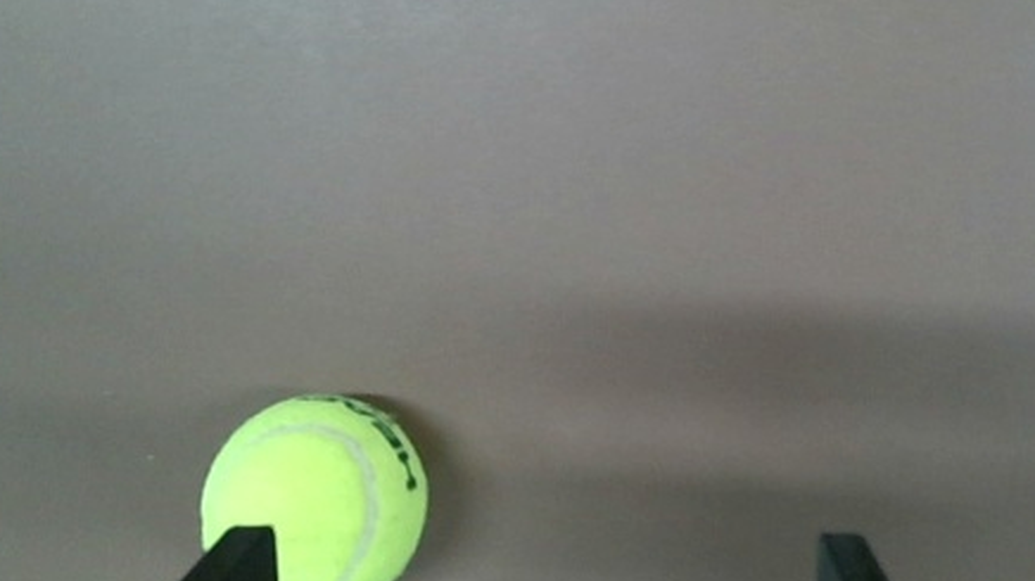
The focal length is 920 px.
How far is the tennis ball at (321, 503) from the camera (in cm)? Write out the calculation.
True span: about 6.6 cm
Edge pixels: (238, 430), (401, 573)
Apparent span = sqrt((401 - 238)^2 + (573 - 430)^2) = 217 px
Depth = focal length * true span / apparent span = 920 * 6.6 / 217 = 28.0 cm
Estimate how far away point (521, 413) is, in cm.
30.4
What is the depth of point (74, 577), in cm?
31.4
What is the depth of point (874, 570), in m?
0.13
